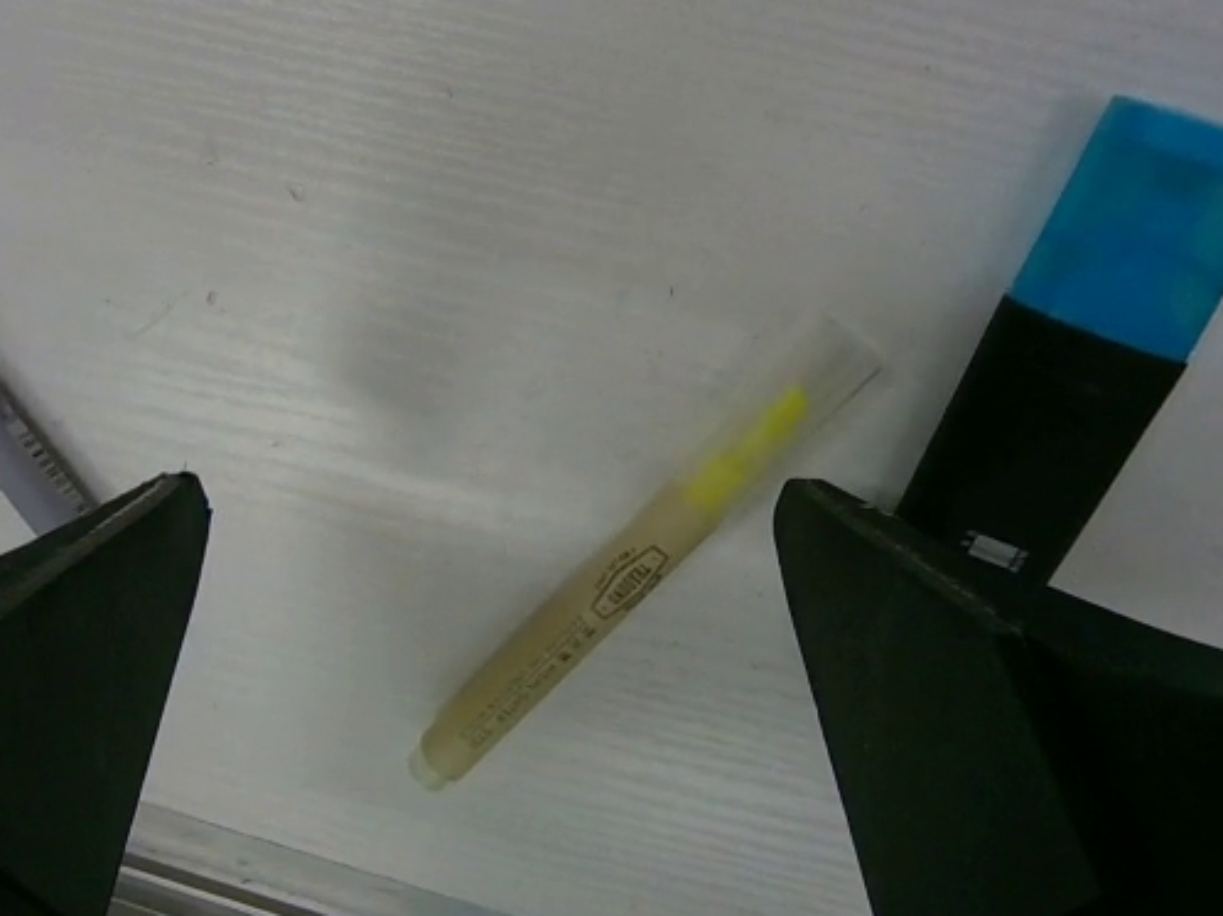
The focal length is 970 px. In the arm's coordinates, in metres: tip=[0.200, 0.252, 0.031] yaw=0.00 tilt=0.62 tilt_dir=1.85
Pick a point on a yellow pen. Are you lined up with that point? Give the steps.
Yellow pen: at (654, 556)
Spot straight below the gripper: (517, 439)
Error right in the picture ≈ 0.026 m
Error up in the picture ≈ -0.020 m
Picture right, in the arm's axes = (cos(yaw), sin(yaw)) = (cos(0.00), sin(0.00)) = (1.000, 0.000)
Picture up, in the arm's axes = (-sin(yaw), cos(yaw)) = (0.000, 1.000)
Move = error right × picture right + error up × picture up = 0.026 × (1.000, 0.000) + (-0.020) × (0.000, 1.000) = (0.026, -0.020) m
New position = tip + move = (0.200, 0.252) + (0.026, -0.020) = (0.226, 0.232) m
Distance to move = √(0.026² + (-0.020)²) = 0.033 m
Lined up (within 0.02 m)? 0.033 ≥ 0.02, so no
